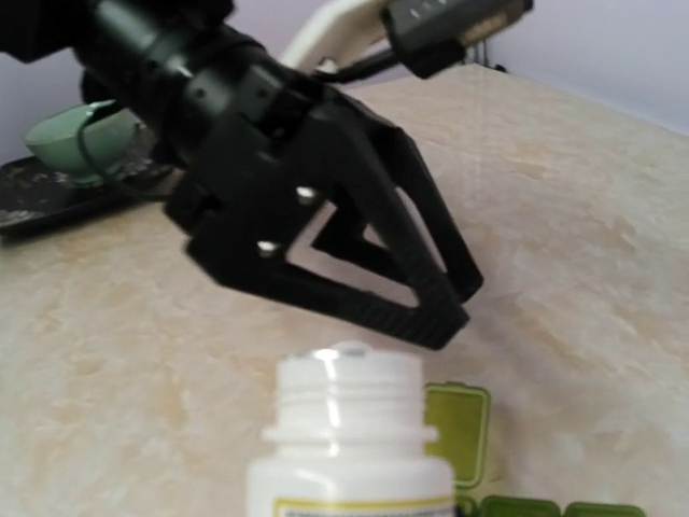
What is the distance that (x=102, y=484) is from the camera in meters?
0.23

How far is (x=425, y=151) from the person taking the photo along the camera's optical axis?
511 millimetres

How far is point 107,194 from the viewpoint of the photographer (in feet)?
1.54

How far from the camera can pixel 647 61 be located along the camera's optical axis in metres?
0.54

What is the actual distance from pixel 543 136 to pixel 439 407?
0.39 metres

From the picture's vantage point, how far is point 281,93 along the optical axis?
16.4cm

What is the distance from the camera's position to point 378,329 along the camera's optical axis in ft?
0.57

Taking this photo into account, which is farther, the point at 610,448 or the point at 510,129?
the point at 510,129

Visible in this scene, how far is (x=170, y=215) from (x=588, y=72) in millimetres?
619

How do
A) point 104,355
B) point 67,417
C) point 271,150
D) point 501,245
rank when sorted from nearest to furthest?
point 271,150, point 67,417, point 104,355, point 501,245

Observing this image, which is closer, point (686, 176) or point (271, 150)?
point (271, 150)

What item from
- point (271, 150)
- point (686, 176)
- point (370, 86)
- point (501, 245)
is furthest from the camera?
point (370, 86)

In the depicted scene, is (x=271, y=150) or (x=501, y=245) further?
(x=501, y=245)

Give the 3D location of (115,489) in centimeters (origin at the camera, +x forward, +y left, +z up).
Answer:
(23.0, 10.2, -10.5)

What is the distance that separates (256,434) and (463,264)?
124mm

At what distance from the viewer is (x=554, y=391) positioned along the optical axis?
0.25m

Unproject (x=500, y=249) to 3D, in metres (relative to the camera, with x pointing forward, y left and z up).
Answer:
(0.357, -0.107, 0.006)

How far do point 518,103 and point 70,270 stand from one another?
49.9 cm

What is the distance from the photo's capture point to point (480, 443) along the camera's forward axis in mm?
203

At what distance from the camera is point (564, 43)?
2.133 ft

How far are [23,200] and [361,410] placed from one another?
1.808 feet

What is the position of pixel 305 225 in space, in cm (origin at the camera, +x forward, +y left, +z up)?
(16.7, 1.0, 1.0)

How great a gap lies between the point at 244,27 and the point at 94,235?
35.3 centimetres
